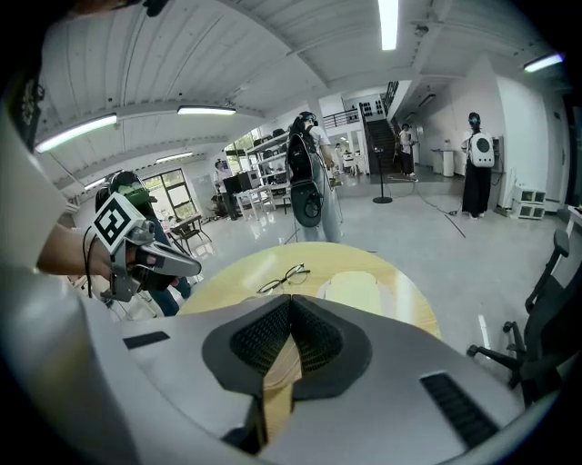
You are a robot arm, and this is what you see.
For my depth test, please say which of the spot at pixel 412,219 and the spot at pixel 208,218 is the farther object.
That would be the spot at pixel 208,218.
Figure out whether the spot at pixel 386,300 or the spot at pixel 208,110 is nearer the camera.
It looks like the spot at pixel 386,300 is nearer.
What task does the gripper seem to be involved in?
Handling items on a round table
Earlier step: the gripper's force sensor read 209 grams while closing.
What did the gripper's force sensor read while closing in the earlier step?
The force sensor read 209 grams.
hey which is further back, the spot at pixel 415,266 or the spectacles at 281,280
The spot at pixel 415,266 is further away.
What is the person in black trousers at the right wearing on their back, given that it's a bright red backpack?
The backpack is not bright red; it is white or light-coloured.
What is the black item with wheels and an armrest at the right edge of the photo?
Chair
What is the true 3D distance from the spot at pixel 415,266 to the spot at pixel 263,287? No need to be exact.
Approximately 1.4 meters.
